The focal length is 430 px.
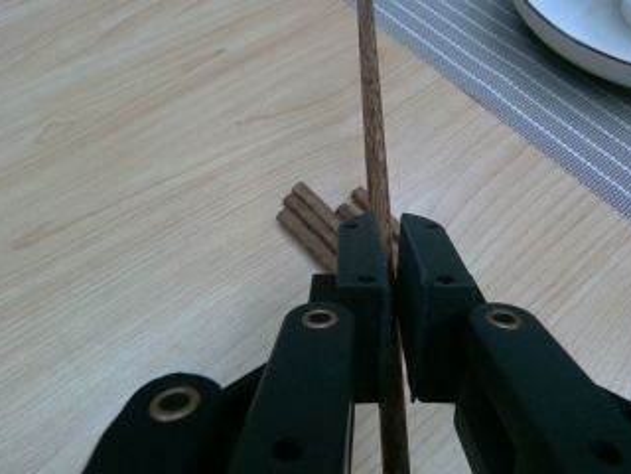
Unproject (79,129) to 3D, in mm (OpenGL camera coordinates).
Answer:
(-123, 57, -234)

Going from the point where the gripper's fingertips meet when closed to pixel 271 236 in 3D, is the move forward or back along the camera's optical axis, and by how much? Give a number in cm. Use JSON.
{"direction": "forward", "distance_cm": 8.3}

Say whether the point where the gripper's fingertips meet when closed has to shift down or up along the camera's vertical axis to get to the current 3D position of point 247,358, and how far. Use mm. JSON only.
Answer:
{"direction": "down", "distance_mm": 40}

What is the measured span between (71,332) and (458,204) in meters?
0.175

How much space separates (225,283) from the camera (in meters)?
0.185

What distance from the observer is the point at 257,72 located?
9.82 inches

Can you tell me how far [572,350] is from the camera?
0.531 feet

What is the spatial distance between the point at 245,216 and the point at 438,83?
0.133 m

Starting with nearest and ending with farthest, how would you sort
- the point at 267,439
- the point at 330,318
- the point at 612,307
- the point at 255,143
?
1. the point at 267,439
2. the point at 330,318
3. the point at 612,307
4. the point at 255,143

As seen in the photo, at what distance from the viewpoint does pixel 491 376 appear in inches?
2.41

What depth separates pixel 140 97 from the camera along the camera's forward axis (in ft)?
0.799

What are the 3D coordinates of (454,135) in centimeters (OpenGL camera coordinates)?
(7.3, 5.3, -21.9)

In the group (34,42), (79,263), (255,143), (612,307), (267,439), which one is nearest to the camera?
(267,439)

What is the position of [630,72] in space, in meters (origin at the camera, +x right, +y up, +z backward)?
(0.153, 0.080, -0.196)

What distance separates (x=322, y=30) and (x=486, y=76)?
104 mm

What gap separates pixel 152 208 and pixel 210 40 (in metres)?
0.122

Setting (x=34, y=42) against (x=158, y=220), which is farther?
(x=34, y=42)

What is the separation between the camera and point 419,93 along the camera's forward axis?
0.234 meters

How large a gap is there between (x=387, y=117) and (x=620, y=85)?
0.137 meters

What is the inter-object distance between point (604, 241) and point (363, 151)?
12.0cm

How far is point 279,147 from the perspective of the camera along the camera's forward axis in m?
0.221

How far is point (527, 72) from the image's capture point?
0.239 m

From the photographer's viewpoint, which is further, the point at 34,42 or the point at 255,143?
the point at 34,42

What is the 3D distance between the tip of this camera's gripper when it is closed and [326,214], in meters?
0.083

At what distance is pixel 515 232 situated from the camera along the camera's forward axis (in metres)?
0.189

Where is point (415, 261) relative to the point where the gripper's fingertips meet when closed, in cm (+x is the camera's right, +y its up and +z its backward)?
(0.2, 0.3, 2.7)

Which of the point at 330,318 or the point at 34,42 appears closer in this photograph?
the point at 330,318
